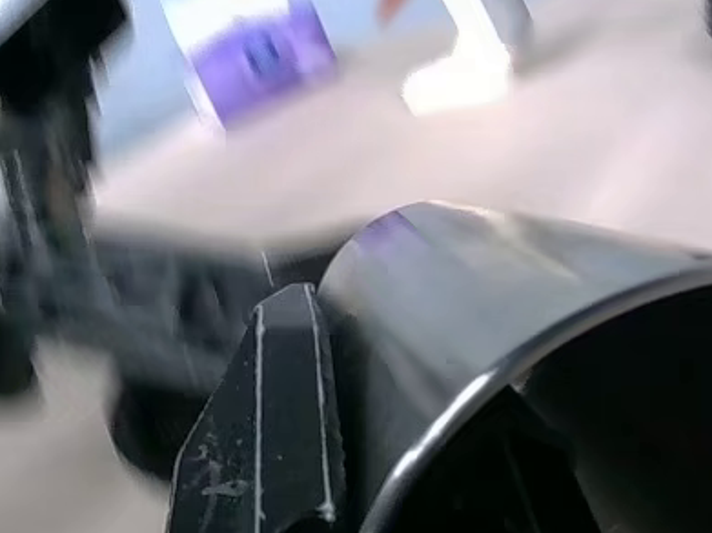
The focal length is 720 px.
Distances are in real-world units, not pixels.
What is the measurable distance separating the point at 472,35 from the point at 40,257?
1.190ft

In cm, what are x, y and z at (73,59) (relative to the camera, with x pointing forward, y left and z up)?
(16.7, 6.8, 5.1)

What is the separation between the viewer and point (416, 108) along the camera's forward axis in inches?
18.63

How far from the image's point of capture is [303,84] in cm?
66.2

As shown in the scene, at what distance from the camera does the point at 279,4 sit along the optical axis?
2.180 ft

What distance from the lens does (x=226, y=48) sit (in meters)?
0.635

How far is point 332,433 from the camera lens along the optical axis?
6.2 centimetres

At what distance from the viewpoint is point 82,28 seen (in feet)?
0.541

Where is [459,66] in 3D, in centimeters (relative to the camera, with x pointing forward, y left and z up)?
(46.0, -6.3, 12.5)

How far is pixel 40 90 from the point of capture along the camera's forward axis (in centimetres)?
16.4

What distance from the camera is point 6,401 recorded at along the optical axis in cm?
13.5

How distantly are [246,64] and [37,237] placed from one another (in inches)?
20.82

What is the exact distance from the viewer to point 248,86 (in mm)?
641

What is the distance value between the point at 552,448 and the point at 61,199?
0.121 meters

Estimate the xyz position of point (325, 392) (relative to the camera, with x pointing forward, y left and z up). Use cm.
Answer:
(6.6, 0.3, -1.2)
